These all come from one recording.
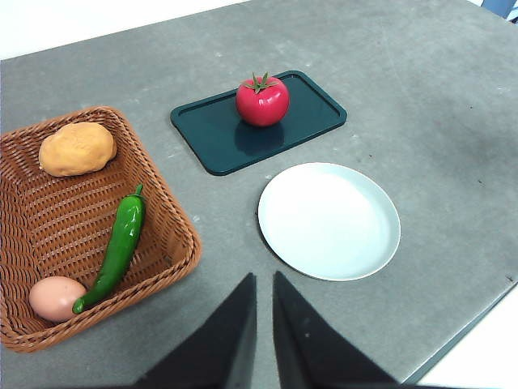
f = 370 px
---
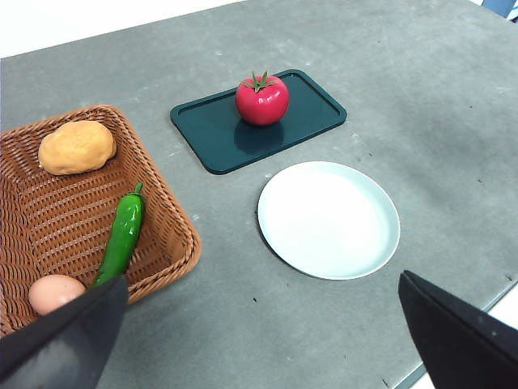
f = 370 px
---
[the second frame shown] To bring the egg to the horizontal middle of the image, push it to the right.
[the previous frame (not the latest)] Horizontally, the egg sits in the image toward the left.
